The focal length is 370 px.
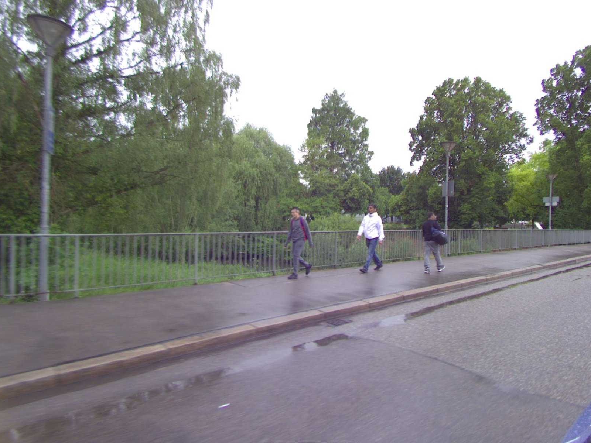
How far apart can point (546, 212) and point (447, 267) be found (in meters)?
54.7

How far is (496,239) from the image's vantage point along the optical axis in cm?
1628

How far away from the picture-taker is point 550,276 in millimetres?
9828

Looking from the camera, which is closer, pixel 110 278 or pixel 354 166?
pixel 110 278

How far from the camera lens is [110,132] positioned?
20.9 metres

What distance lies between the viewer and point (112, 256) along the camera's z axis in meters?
36.7

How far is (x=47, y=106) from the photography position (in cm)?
605

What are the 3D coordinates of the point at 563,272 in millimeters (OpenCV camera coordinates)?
(8036, 1468, 10661)

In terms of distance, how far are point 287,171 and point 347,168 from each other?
17.8 meters

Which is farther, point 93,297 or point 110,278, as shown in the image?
point 110,278

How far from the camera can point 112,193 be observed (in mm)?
19276

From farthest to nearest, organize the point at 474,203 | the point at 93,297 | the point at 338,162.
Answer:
the point at 338,162 → the point at 474,203 → the point at 93,297

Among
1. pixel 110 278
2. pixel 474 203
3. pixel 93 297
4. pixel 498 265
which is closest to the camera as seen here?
pixel 498 265

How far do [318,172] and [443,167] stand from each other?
72.7ft

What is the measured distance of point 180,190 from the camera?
19431mm

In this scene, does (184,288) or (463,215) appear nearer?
(184,288)

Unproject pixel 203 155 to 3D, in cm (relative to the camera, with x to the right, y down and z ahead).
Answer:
(-478, -332, 1925)

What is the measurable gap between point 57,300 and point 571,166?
51.6 meters

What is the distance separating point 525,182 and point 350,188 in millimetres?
27317

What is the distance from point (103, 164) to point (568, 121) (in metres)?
47.1

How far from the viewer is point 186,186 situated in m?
21.3

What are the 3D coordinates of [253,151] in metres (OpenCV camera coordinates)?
(-6.93, -11.30, 61.65)

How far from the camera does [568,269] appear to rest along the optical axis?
449 inches
